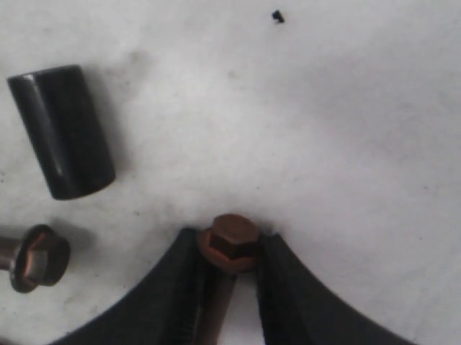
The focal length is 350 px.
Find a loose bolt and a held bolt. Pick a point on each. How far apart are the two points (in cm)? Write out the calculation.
Loose bolt: at (32, 257), depth ≈ 10.9 cm
Held bolt: at (229, 245), depth ≈ 10.1 cm
Difference across the image ≈ 6.0 cm
Depth difference = 10.9 − 10.1 = 0.8 cm
Total distance = √(difference across the image² + depth difference²) = √(6.0² + 0.8²) = 6.1 cm
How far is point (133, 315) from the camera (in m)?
0.069
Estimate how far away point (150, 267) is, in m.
0.123
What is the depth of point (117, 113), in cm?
10.4
